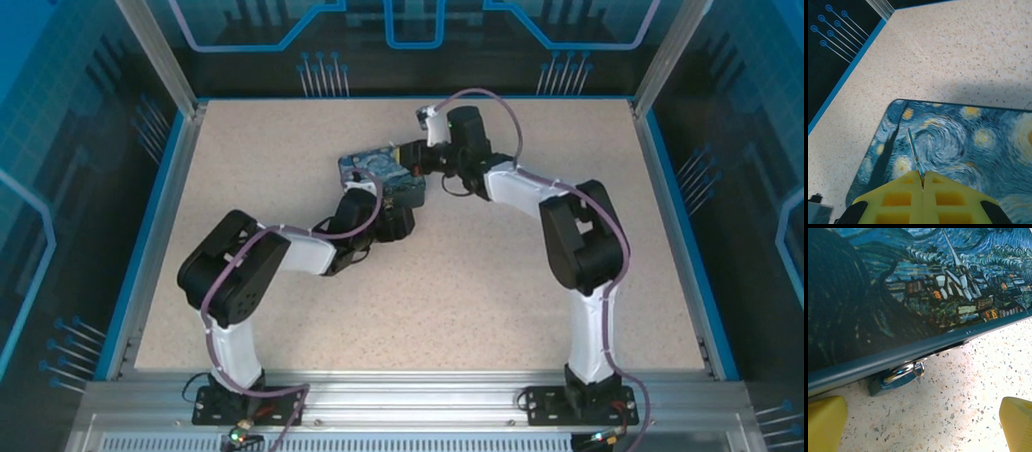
- Looking at the image, is the padlock near x=893, y=379 situated on the gripper's left or right?
- That's left.
- In the wrist cam view, is the padlock near x=893, y=379 up or down from where the gripper points, and by how much?
- 0.4 inches up.
- Project the fingertip-to-padlock near x=893, y=379 vector onto the approach axis: how long is it?
- The padlock near x=893, y=379: 0.3 inches.
